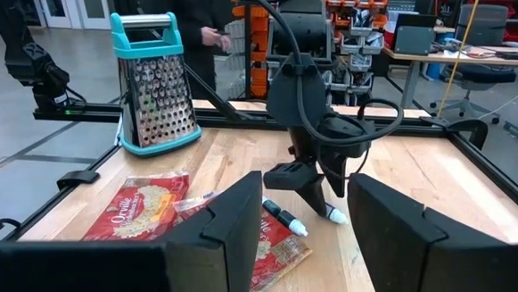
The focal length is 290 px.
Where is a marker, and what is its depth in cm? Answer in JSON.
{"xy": [334, 215], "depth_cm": 41.9}
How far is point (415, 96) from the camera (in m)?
3.352
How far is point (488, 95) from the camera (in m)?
3.512
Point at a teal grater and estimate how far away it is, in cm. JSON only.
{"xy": [160, 128], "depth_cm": 55.7}
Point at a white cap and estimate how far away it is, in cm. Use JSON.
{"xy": [297, 228], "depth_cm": 38.6}
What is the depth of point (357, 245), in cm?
38.0
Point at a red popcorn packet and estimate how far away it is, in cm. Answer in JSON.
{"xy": [138, 216], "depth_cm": 39.9}
